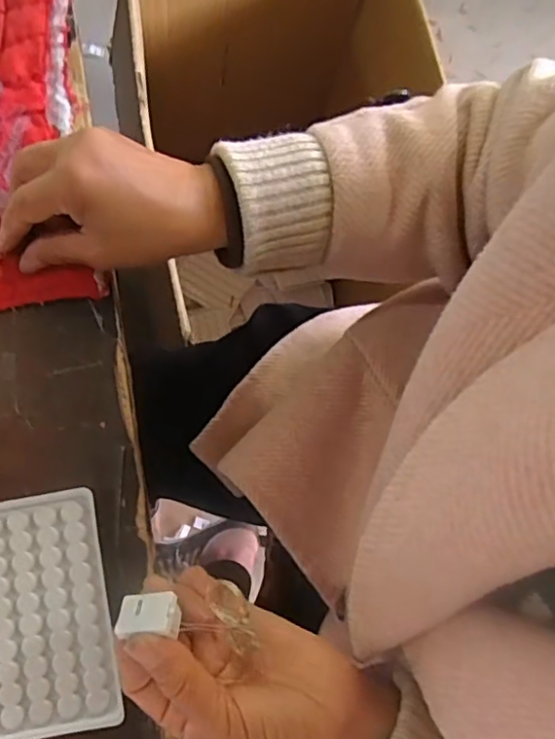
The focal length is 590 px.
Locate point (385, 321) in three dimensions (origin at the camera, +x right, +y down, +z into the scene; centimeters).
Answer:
(7.2, -3.2, 43.8)

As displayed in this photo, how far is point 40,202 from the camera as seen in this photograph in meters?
0.312

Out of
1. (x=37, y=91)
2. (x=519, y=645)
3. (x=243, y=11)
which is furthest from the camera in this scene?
(x=243, y=11)

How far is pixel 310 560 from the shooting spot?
0.388 m

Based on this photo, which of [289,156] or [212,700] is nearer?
[212,700]

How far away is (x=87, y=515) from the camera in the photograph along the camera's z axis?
0.329 metres

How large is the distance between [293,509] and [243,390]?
0.376 ft

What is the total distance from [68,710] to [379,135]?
14.34 inches

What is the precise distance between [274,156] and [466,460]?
20.4 centimetres

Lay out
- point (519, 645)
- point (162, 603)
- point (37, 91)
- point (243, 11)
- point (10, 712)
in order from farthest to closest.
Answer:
point (243, 11)
point (37, 91)
point (10, 712)
point (162, 603)
point (519, 645)

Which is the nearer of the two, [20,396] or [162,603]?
[162,603]

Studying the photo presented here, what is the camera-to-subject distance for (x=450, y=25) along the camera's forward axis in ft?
4.438

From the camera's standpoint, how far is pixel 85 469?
0.339 metres

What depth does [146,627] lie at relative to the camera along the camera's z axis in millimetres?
244

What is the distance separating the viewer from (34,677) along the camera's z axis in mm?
304

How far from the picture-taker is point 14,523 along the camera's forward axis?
320 millimetres

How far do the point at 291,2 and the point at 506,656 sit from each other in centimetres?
79.7

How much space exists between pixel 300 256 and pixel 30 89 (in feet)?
0.702

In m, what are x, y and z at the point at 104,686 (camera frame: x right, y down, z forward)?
(-0.097, 0.179, 0.309)

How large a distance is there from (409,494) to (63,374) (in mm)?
222

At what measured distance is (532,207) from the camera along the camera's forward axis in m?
0.232

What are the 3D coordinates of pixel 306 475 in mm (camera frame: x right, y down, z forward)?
(16, 72, 398)
